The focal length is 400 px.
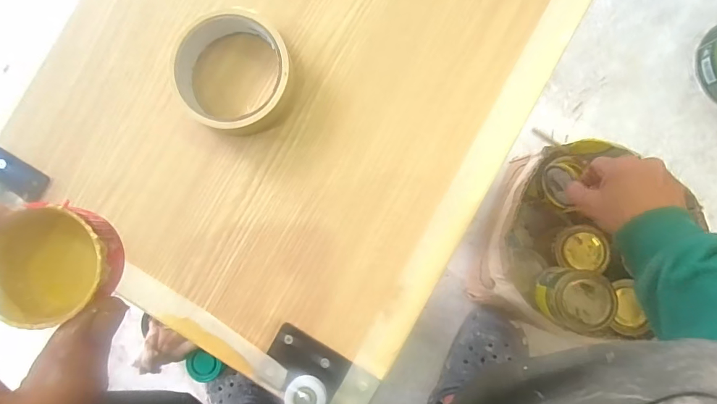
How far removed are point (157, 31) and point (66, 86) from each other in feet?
0.294

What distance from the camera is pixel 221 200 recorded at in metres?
0.316

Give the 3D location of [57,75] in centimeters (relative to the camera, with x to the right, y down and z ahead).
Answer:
(-25.4, -10.6, 33.2)

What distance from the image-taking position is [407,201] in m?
0.306

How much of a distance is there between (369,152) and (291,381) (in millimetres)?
180

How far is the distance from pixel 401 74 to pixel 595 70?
52.4cm

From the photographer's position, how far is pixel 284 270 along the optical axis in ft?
1.011

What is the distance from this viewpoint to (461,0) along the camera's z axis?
31.9 centimetres

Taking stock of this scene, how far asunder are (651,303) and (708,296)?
0.051 metres

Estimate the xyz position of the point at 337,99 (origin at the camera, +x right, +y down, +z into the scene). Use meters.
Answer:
(-0.017, -0.080, 0.317)

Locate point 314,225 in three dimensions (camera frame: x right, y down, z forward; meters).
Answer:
(-0.035, 0.018, 0.311)

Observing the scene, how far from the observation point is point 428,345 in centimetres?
64.9

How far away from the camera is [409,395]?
0.637 m

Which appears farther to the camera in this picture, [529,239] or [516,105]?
[529,239]

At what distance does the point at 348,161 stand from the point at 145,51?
7.61 inches

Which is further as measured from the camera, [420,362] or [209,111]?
[420,362]

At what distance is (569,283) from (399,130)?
1.028ft

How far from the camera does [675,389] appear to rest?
0.187 m

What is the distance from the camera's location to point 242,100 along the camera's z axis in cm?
31.9

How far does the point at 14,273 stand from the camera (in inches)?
5.19

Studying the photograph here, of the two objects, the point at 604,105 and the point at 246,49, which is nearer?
the point at 246,49
